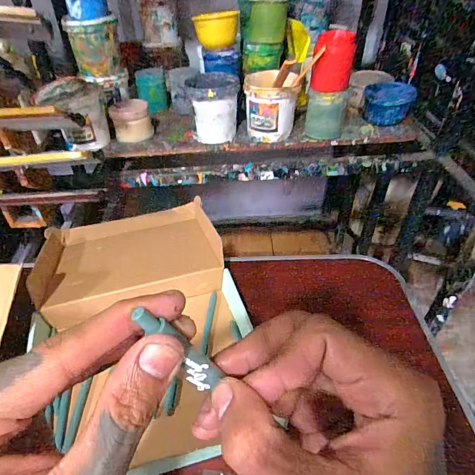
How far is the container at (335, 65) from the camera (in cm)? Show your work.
Endpoints: (337, 29), (329, 93)
Actual size ≈ 13.6 cm
Size in the image = sqrt((337 - 329)^2 + (93 - 29)^2) = 64 px
Focal length ≈ 350 px
Distance = focal length * actual size / size in the image = 350 * 13.6 / 64 = 74.4 cm
